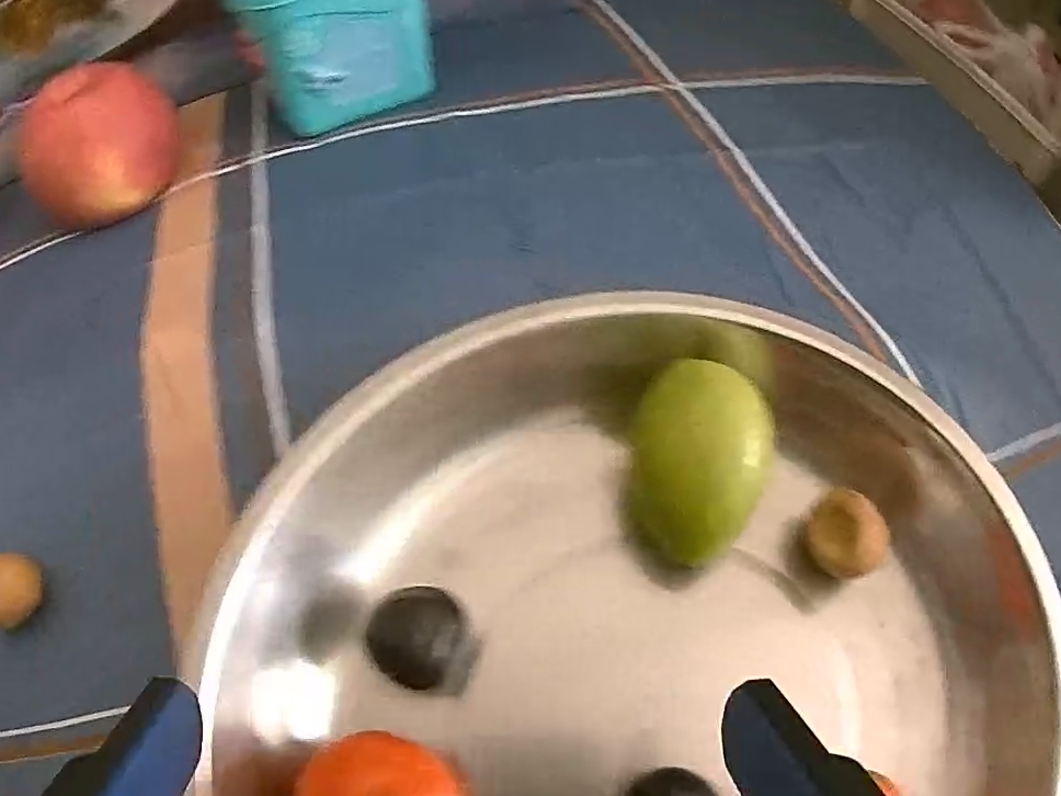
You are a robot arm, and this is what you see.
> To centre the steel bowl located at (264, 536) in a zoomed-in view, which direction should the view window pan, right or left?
Left.
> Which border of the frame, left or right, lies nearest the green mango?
Right.
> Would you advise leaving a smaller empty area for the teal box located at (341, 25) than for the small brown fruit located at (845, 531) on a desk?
No.
